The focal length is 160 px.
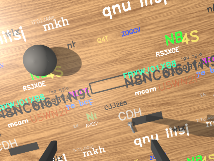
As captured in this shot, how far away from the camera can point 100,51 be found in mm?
245

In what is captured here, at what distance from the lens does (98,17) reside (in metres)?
0.236

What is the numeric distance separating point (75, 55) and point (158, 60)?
0.430 feet

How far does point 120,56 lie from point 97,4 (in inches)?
3.32

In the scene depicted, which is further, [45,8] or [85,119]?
[85,119]

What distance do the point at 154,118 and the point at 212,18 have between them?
180 mm

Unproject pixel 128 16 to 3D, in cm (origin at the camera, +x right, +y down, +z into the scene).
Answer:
(3.2, -9.7, 23.6)

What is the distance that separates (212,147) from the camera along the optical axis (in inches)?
10.97

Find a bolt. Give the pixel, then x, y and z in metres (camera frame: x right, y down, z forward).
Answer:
(130, 124), at (0.038, 0.073, 0.260)

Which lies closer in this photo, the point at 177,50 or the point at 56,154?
the point at 177,50

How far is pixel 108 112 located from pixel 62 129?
3.29 inches

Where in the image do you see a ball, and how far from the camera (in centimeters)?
(39, 60), 20.3 centimeters

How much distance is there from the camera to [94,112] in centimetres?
26.3

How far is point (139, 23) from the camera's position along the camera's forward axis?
0.239 m

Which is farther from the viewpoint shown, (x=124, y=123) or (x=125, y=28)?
(x=124, y=123)

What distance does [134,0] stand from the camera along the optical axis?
0.763ft

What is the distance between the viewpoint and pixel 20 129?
10.46 inches

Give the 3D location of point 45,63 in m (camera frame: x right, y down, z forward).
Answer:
(-0.081, -0.022, 0.207)

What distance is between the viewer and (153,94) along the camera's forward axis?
25.9cm
